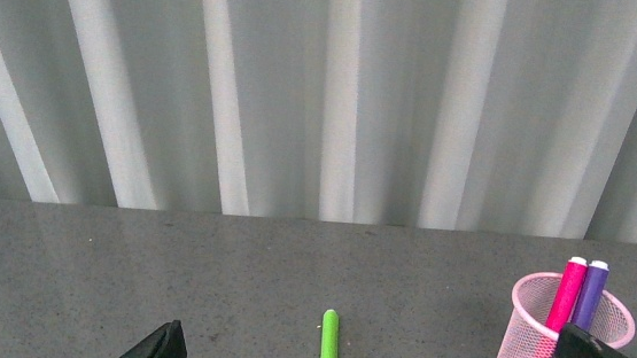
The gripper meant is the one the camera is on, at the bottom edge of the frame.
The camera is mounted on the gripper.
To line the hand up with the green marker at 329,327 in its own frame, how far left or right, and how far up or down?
0.002 m left; 0.235 m down
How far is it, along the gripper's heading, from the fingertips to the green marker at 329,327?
~0.283 m
